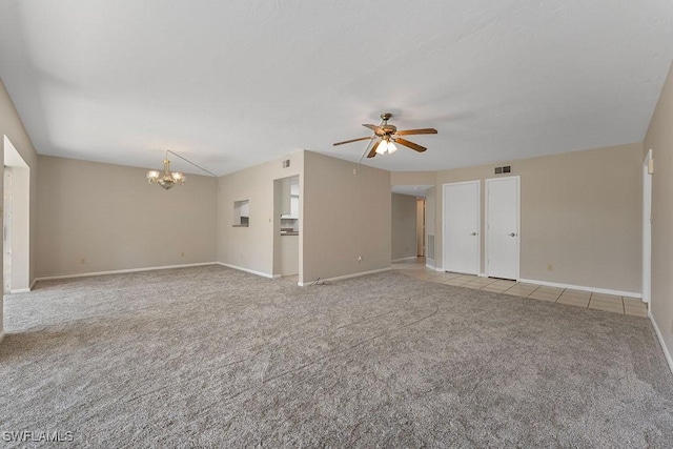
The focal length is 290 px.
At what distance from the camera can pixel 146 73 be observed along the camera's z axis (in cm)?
264

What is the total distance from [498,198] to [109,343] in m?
6.76

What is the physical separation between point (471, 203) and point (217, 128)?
17.9 ft

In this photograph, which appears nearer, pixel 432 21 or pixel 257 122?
pixel 432 21

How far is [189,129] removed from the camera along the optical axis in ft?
13.9

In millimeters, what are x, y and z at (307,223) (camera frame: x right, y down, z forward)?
(-530, -19, 5316)

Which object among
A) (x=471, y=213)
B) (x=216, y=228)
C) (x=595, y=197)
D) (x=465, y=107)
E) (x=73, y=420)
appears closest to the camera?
(x=73, y=420)

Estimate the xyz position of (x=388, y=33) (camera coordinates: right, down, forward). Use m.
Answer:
(0.37, -1.36, 2.06)

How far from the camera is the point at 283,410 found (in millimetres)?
1752

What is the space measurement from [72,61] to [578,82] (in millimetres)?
4520

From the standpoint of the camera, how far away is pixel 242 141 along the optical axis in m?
4.81

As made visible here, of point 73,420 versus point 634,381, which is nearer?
point 73,420

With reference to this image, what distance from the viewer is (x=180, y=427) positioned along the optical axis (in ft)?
5.23

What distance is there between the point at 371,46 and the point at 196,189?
6.99 metres

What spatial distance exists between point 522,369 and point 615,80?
273 centimetres

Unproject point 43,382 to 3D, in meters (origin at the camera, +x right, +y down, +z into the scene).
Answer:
(-2.09, 1.13, 2.07)

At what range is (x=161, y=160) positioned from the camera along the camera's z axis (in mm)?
6219

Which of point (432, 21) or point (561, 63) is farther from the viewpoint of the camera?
point (561, 63)

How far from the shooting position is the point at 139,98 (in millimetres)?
3170

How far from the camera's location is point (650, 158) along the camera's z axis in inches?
143

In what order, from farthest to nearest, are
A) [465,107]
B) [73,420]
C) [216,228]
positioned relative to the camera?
[216,228], [465,107], [73,420]

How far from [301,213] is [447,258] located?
3898mm

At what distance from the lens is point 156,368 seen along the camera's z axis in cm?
226
